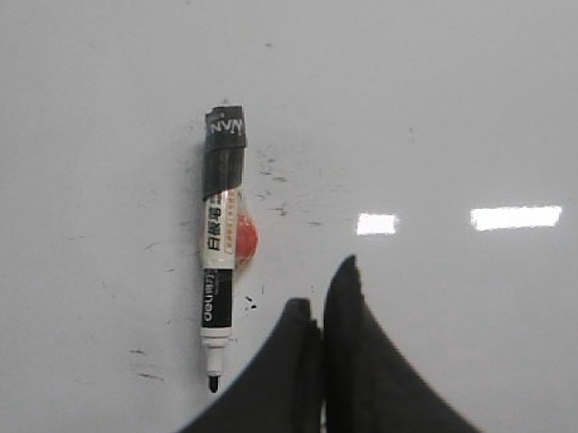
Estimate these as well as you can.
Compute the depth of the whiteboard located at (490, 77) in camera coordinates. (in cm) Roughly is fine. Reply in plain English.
Seen from the camera, the whiteboard located at (490, 77) lies at a depth of 33 cm.
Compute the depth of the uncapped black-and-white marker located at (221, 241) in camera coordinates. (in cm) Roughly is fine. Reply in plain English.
Seen from the camera, the uncapped black-and-white marker located at (221, 241) lies at a depth of 29 cm.
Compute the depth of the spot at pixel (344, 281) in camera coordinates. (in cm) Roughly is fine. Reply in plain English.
Seen from the camera, the spot at pixel (344, 281) lies at a depth of 12 cm.
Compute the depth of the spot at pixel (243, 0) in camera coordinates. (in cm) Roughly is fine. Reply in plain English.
Seen from the camera, the spot at pixel (243, 0) lies at a depth of 33 cm.
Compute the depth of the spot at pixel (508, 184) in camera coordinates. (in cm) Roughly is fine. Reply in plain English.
Seen from the camera, the spot at pixel (508, 184) lies at a depth of 33 cm.
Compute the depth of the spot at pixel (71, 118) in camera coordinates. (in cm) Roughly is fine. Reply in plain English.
Seen from the camera, the spot at pixel (71, 118) lies at a depth of 33 cm.
